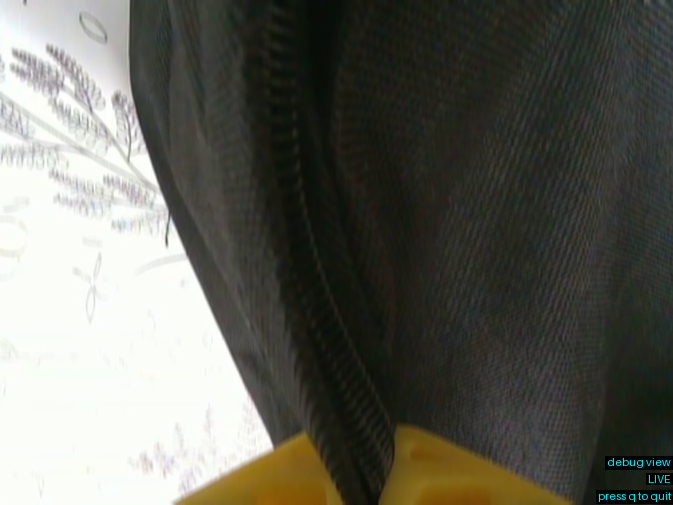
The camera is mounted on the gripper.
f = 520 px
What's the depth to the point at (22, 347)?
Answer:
It's about 0.156 metres away.
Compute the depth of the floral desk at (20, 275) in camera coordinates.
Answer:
Around 0.151 metres.
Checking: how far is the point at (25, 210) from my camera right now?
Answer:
Roughly 0.147 metres from the viewpoint.
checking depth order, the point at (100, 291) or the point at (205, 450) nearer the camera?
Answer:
I'd say the point at (100, 291).
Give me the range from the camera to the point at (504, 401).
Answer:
Looks like 0.111 metres.
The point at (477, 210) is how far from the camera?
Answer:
0.102 metres or so.
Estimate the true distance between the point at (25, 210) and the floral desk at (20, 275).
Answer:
I get 0.019 metres.
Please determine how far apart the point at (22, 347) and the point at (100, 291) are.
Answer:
0.027 metres or so.
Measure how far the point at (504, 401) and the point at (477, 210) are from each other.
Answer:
approx 0.043 metres
